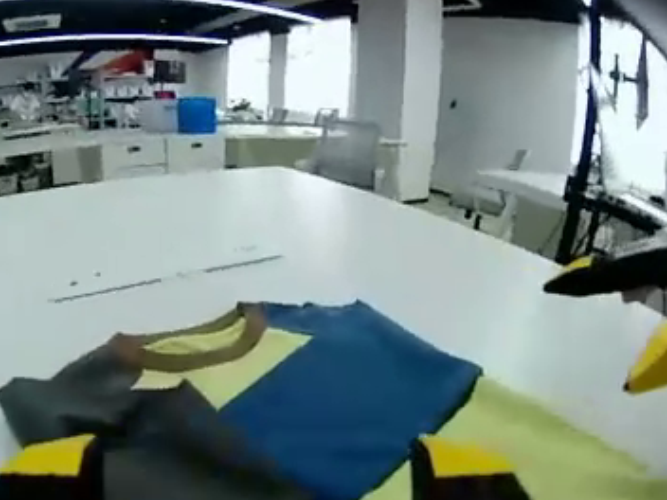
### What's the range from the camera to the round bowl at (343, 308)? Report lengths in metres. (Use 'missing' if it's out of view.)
missing

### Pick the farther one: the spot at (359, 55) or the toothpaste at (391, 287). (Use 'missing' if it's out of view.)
missing

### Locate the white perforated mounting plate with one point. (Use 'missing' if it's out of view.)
missing

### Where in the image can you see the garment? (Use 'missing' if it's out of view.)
(294, 455)

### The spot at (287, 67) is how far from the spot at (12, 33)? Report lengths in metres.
4.31 meters

